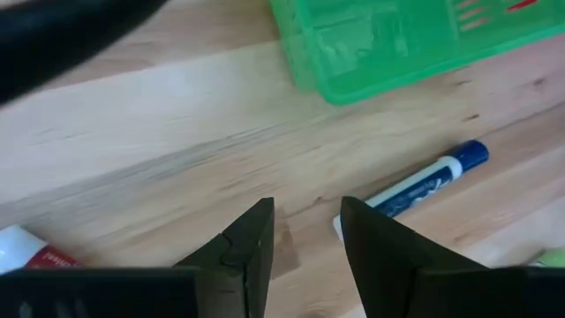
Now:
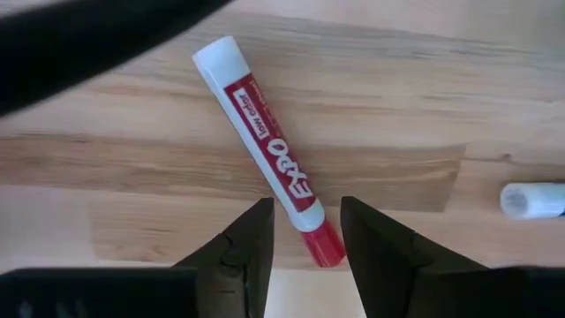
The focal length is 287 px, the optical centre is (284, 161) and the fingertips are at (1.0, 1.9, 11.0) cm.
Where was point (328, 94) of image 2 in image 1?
[136, 225]
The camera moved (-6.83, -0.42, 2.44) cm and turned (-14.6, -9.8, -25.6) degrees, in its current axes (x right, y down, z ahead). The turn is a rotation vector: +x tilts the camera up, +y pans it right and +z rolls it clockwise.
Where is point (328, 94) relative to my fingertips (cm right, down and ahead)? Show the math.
Match in image 1: (136, 225)
Lens distortion: small
Corrected for the turn = (136, 225) rotated by (14.6, 9.8, 25.6) degrees = (196, 96)
Shift in x = 196 - 328 = -132 px
Pixels from centre = 196 - 284 = -88 px
Depth = (focal length × move right - pixels from centre × move ahead) / shift = (287 × (-6.83) - (-88) × 2.44) / (-132) = (-1960.21 - (-214.72)) / (-132) = -1745.49 / (-132) = 13.2 cm
Right of the camera = (x - centre x) × depth / focal length = (328 - 284) × 13.2 / 287 = 2.0 cm
Down from the camera = (y - centre y) × depth / focal length = (94 - 161) × 13.2 / 287 = -3.1 cm
Offset = (right, down, depth) - fingertips = (2.0, -3.1, 13.2) - (1.0, 1.9, 11.0) = (1.0, -5.0, 2.2) cm
Between the fingers? no
